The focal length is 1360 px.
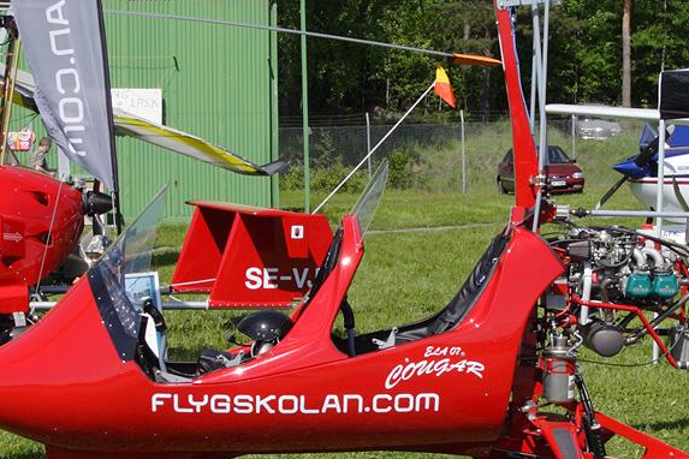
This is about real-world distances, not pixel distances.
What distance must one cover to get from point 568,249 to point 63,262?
647 cm

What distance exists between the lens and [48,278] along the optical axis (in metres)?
12.1

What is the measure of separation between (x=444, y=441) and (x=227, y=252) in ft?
15.4

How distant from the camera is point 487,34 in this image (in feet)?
152

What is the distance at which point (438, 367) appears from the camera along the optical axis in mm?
6211

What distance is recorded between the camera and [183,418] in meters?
6.13

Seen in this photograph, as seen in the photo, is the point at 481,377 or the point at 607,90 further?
the point at 607,90

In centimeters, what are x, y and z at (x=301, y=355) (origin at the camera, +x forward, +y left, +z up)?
(620, 20, -58)

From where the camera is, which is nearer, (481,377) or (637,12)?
(481,377)

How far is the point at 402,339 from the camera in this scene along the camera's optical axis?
6.60 metres

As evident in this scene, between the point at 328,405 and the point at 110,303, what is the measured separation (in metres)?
1.13

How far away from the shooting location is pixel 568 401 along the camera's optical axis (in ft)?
21.0

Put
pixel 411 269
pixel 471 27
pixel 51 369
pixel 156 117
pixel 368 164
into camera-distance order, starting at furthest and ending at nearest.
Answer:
1. pixel 471 27
2. pixel 368 164
3. pixel 156 117
4. pixel 411 269
5. pixel 51 369

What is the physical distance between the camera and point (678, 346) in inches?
254

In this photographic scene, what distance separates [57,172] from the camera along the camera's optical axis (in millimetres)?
14454

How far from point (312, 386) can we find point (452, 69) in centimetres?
4508

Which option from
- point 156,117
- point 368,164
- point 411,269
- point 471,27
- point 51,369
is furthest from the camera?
point 471,27

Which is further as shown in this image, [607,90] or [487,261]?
[607,90]

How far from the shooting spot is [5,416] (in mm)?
6030

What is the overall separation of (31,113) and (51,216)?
10.6 m

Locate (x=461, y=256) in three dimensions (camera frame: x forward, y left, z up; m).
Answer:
(18.62, -1.60, -0.37)

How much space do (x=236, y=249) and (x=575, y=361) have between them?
4.80m

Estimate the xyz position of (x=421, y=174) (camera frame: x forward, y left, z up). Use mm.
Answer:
(34135, -1935, 1368)
